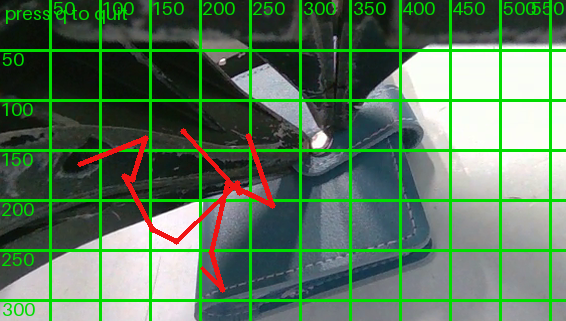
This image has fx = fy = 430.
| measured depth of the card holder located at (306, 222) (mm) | 133 |
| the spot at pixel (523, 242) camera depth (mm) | 108 |
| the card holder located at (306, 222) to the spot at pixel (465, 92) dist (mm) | 73 |
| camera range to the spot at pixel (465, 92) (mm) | 148 |
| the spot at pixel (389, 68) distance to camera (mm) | 92 |
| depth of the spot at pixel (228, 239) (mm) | 143 |
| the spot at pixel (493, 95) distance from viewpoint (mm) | 140 |
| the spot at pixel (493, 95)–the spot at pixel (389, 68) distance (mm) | 68 |
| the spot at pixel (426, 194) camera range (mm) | 132 |
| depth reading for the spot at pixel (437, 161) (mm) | 137 |
